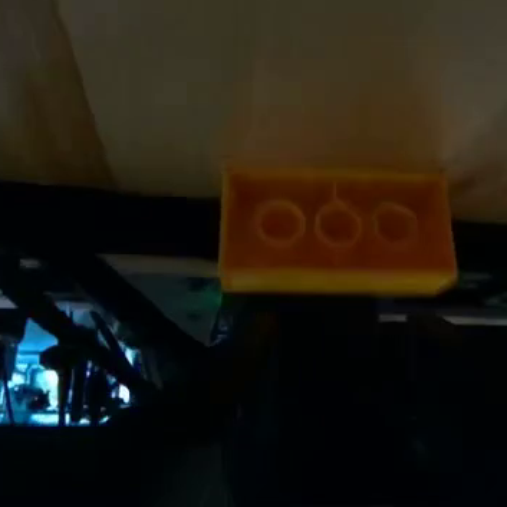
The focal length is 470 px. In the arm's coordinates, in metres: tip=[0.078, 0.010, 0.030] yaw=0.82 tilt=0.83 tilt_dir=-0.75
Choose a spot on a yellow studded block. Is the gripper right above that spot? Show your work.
Yellow studded block: at (335, 230)
Going straight down, the gripper lands at: (344, 227)
Gap right in the image ≈ -0.002 m
Gap up in the image ≈ -0.004 m
Image right, in the arm's axes = (cos(yaw), sin(yaw)) = (cos(0.82), sin(0.82)) = (0.682, 0.731)
Image up, in the arm's axes = (-sin(yaw), cos(yaw)) = (-0.731, 0.682)
Move = gap right × image right + gap up × image up = -0.002 × (0.682, 0.731) + (-0.004) × (-0.731, 0.682) = (0.002, -0.004) m
New position = tip + move = (0.078, 0.010) + (0.002, -0.004) = (0.080, 0.006) m
Distance to move = √(0.002² + (-0.004)²) = 0.004 m
Lined up (within 0.02 m)? 0.004 < 0.02, so yes
